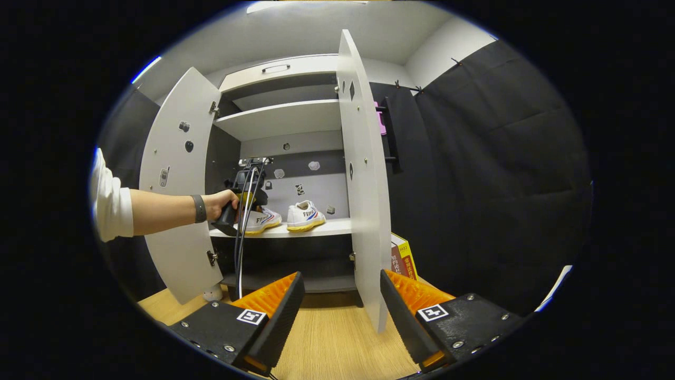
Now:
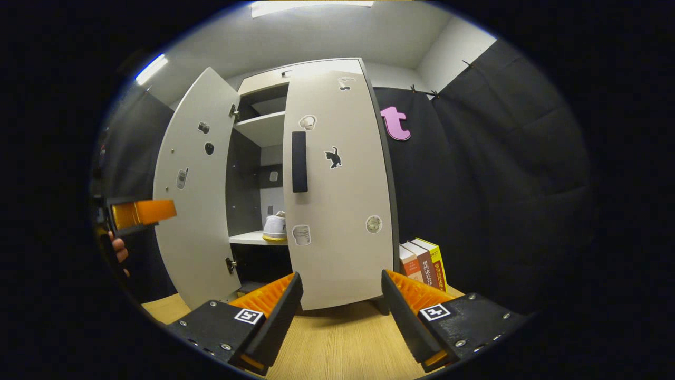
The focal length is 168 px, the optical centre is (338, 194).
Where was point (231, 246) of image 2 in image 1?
[211, 239]
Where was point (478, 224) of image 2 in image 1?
[454, 220]
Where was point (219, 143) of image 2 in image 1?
[198, 141]
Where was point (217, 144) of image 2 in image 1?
[197, 141]
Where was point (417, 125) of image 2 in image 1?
[398, 120]
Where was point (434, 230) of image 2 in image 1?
[405, 225]
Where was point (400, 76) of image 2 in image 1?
[386, 72]
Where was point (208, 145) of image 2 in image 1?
[188, 143]
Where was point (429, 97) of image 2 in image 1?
[413, 92]
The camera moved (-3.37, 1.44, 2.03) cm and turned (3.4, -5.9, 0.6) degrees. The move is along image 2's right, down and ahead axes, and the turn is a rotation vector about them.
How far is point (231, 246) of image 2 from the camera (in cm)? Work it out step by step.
Same point in image 1: (211, 239)
Lens distortion: too large to triangulate
Depth ≈ 45.2 cm
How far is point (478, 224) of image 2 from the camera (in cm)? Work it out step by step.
Same point in image 1: (454, 220)
Lens distortion: too large to triangulate
Depth ≈ 70.8 cm
